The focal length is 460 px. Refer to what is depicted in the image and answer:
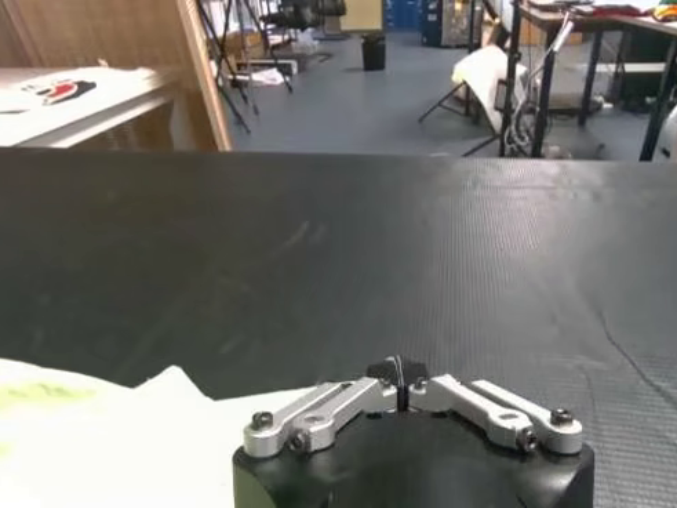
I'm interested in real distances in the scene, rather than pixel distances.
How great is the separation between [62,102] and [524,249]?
876 millimetres

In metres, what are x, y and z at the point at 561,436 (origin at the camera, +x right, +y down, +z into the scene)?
(0.071, 0.058, 0.137)

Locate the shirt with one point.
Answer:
(57, 421)

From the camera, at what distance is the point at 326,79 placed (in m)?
4.62

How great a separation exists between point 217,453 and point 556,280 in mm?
228

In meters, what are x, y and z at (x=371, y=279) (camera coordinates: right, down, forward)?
(0.023, 0.018, 0.313)

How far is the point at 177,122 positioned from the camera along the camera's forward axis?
1.17 meters

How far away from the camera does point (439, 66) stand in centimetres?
472.8

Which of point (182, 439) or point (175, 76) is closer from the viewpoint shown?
point (182, 439)

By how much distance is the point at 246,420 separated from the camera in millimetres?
222

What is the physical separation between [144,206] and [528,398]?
14.95 inches

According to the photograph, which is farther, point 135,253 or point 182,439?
point 135,253

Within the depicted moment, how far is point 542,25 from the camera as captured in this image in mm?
1803

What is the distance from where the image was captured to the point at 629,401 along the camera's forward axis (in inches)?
8.16

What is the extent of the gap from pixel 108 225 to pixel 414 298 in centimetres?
28.9

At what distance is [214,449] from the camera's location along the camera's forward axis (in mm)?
206

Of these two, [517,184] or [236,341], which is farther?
[517,184]

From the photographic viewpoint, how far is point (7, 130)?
0.75 m
